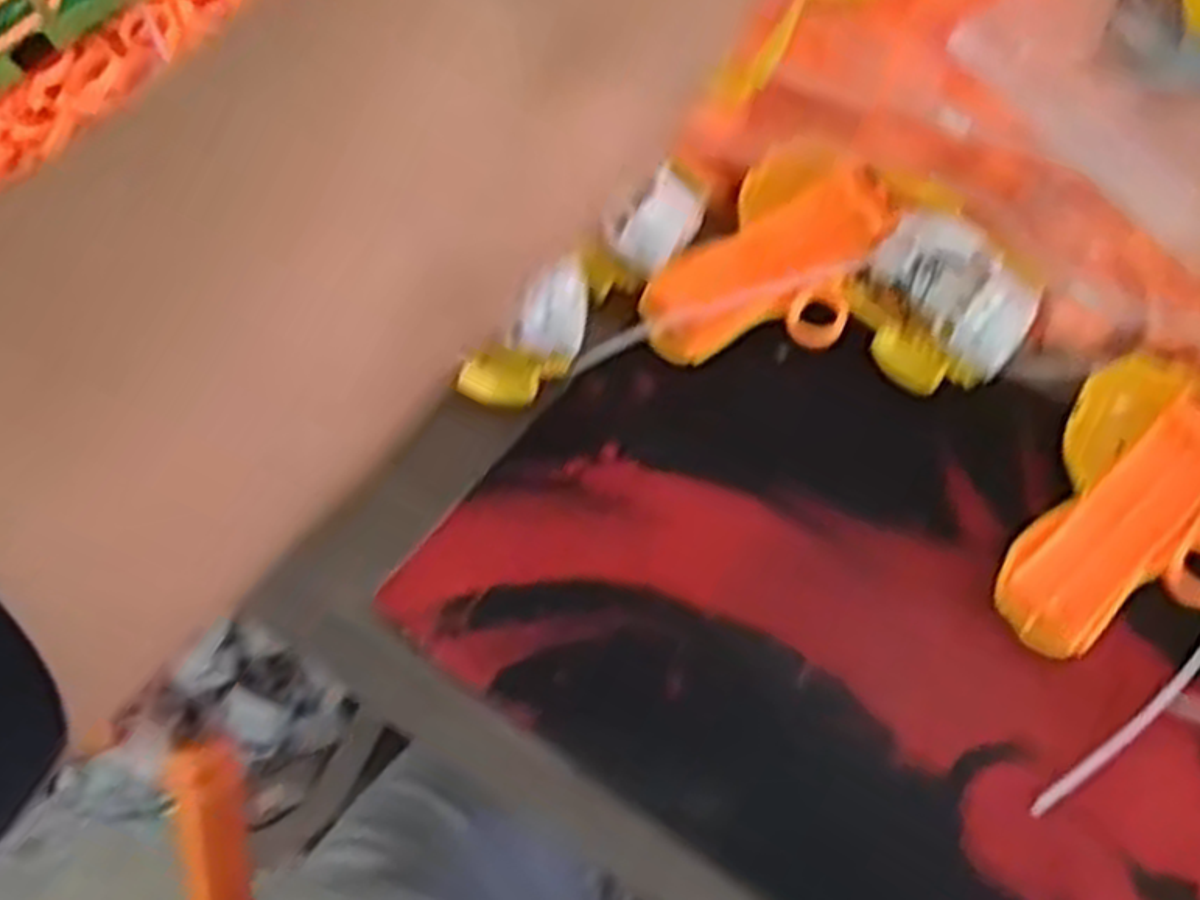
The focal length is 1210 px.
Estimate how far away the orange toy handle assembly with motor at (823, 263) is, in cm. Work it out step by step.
Edge pixels: (655, 273), (1036, 317)
Real size ≈ 16.3 cm
Apparent size = sqrt((1036 - 655)^2 + (317 - 273)^2) = 384 px
Distance from the camera = focal length * real size / apparent size = 1210 * 16.3 / 384 = 51.4 cm
